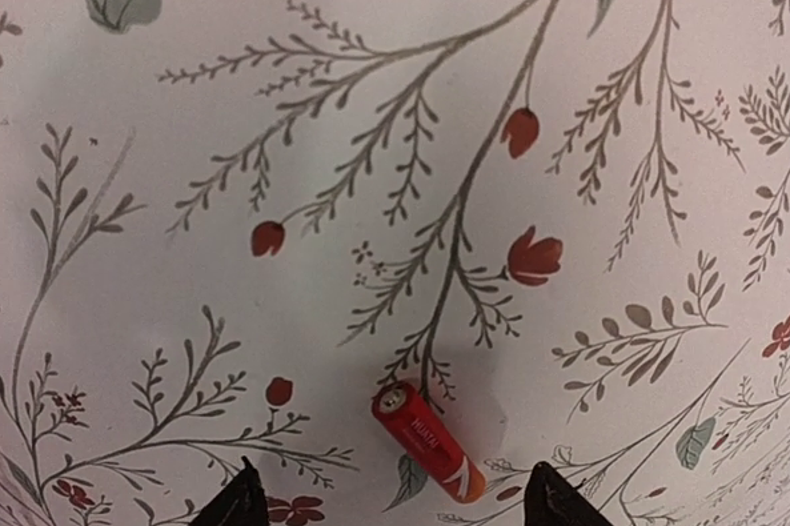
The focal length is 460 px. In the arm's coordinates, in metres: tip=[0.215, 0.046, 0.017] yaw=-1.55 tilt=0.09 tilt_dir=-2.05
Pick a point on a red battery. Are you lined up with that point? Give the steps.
Red battery: at (428, 442)
Spot straight below the gripper: (389, 445)
Offset right in the picture ≈ 0.007 m
Offset up in the picture ≈ 0.012 m
Picture right, in the arm's axes = (cos(yaw), sin(yaw)) = (cos(-1.55), sin(-1.55)) = (0.021, -1.000)
Picture up, in the arm's axes = (-sin(yaw), cos(yaw)) = (1.000, 0.021)
Move = offset right × picture right + offset up × picture up = 0.007 × (0.021, -1.000) + 0.012 × (1.000, 0.021) = (0.012, -0.007) m
Goal = tip + move = (0.215, 0.046) + (0.012, -0.007) = (0.227, 0.039) m
Length of the move = √(0.012² + (-0.007)²) = 0.014 m
Lined up (within 0.02 m)? 0.014 < 0.02, so yes
